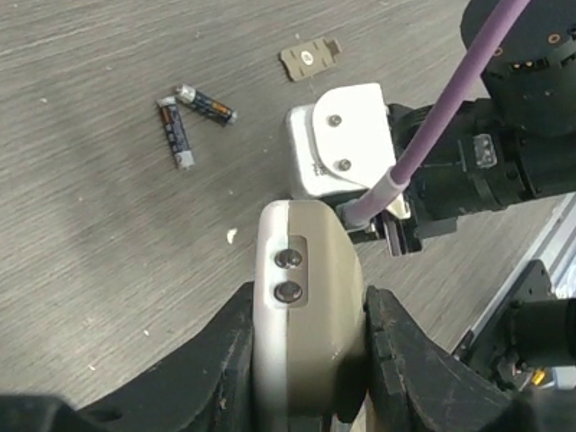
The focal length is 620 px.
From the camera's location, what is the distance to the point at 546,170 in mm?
297

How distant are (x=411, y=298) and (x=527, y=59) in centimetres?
29.7

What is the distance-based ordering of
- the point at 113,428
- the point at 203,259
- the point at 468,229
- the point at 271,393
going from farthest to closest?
the point at 468,229, the point at 203,259, the point at 271,393, the point at 113,428

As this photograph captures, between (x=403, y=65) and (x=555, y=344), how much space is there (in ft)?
0.94

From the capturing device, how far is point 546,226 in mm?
700

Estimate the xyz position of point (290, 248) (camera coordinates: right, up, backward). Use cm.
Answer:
(0.1, -0.6, -11.9)

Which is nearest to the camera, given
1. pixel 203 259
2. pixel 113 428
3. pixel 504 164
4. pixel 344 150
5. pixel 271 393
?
pixel 113 428

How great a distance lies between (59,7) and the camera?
34.0 centimetres

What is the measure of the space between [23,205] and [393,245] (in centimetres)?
18.4

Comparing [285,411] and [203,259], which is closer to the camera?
[285,411]

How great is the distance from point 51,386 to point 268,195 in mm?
181

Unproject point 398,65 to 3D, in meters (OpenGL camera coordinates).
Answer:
(0.100, 0.135, -0.554)

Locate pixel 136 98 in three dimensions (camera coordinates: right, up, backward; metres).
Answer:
(-0.087, 0.067, -0.362)

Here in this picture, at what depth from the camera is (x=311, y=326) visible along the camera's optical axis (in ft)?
0.36

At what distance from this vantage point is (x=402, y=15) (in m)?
0.58

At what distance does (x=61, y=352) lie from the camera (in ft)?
1.00

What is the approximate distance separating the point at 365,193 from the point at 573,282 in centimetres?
55.5

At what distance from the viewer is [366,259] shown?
47.1cm

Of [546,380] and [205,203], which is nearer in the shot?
[205,203]

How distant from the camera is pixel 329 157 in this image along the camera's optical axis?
10.40 inches

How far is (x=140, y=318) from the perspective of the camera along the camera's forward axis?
338mm

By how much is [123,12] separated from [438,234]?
22.2 centimetres

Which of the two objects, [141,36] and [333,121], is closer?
[333,121]
